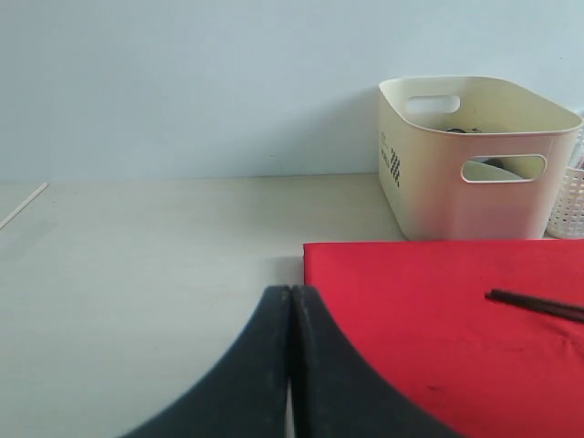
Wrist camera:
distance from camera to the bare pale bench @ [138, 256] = 20.1 inches.
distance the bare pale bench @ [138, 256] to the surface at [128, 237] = 1.9 inches.
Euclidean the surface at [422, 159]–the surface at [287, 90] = 10.0 inches.
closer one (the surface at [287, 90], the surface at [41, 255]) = The surface at [41, 255].
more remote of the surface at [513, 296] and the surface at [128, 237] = The surface at [128, 237].
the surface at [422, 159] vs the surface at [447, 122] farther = The surface at [447, 122].
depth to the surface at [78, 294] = 17.9 inches.
